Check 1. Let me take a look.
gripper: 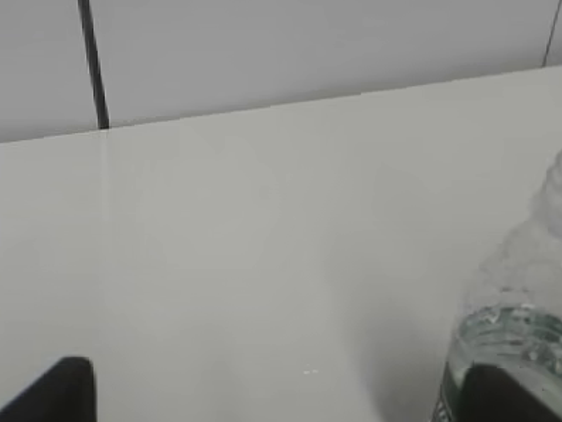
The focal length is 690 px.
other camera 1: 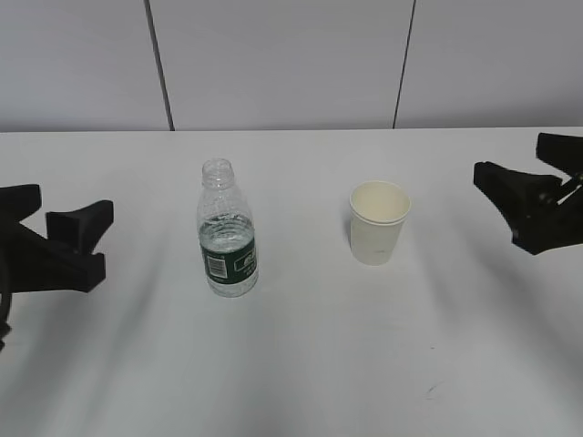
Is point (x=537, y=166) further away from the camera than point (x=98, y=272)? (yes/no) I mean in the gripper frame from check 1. Yes.
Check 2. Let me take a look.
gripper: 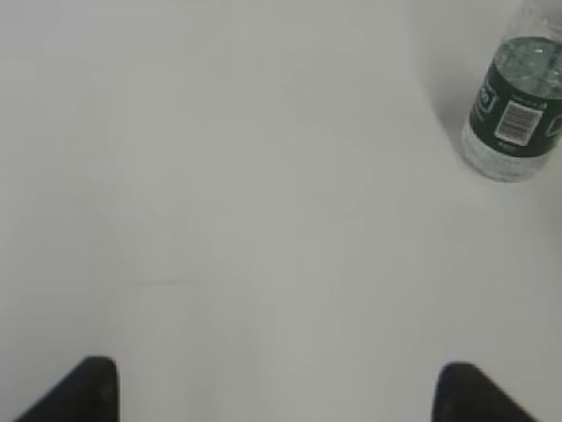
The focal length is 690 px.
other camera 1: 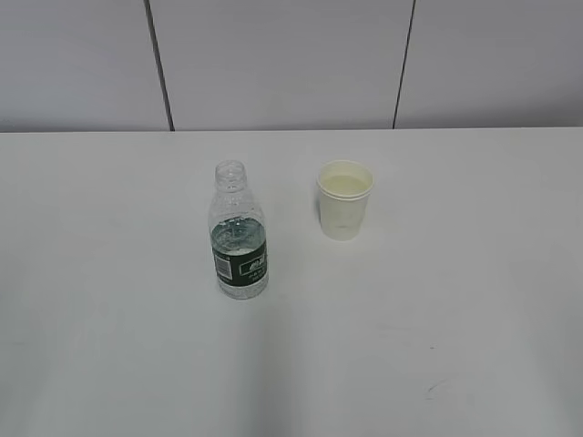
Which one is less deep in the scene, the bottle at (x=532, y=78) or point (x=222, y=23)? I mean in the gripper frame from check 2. The bottle at (x=532, y=78).
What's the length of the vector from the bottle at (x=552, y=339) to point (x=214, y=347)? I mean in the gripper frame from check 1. Approximately 0.186 metres.
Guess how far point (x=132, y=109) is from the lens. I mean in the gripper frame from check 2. Approximately 0.490 metres.
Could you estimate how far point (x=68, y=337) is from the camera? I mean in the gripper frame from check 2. Approximately 0.374 metres.
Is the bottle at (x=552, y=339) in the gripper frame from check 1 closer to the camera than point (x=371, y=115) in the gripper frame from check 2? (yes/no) Yes.
